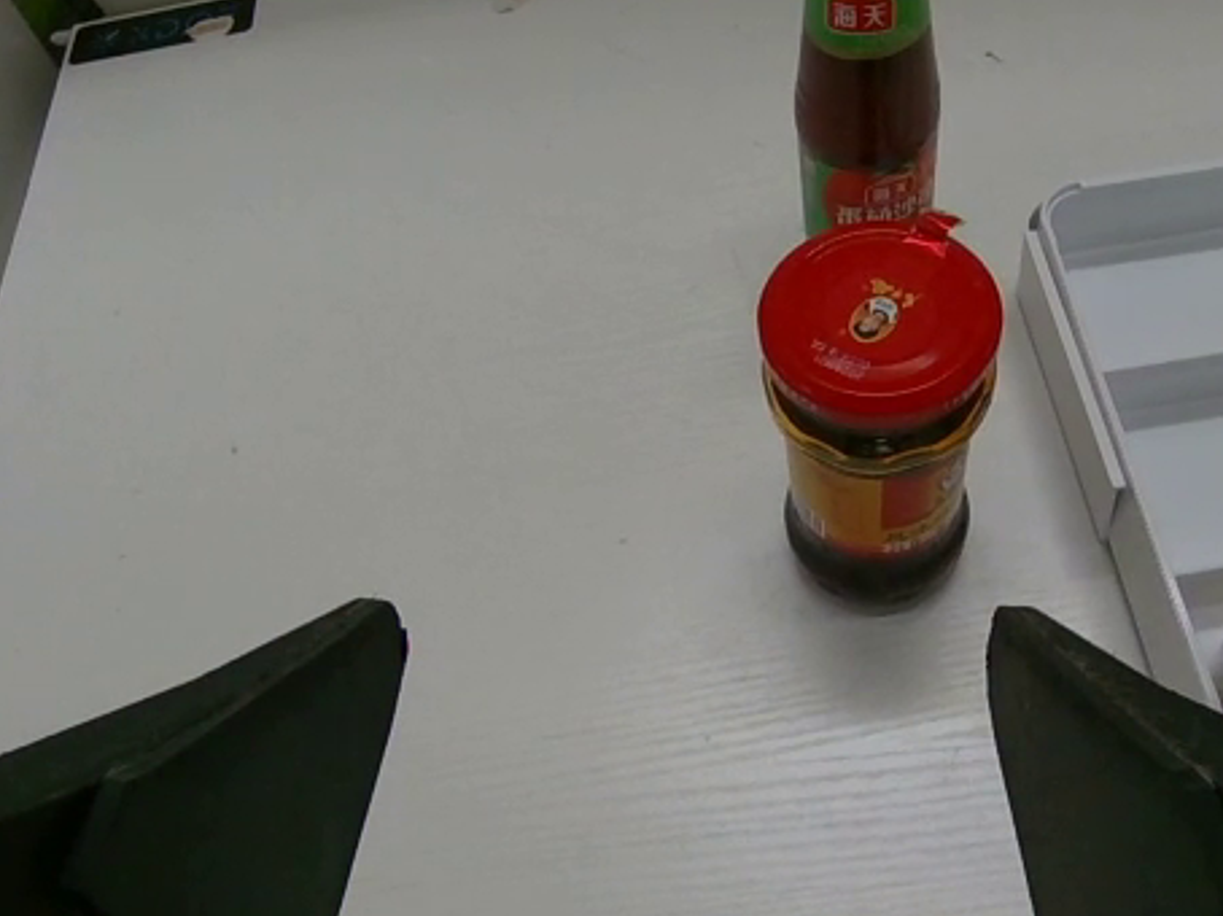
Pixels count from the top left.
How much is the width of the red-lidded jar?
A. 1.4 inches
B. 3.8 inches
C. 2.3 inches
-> C.
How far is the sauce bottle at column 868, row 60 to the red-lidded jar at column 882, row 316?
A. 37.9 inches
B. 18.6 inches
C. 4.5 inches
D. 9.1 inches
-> C.
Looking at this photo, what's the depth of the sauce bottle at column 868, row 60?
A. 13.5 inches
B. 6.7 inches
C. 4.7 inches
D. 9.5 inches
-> A.
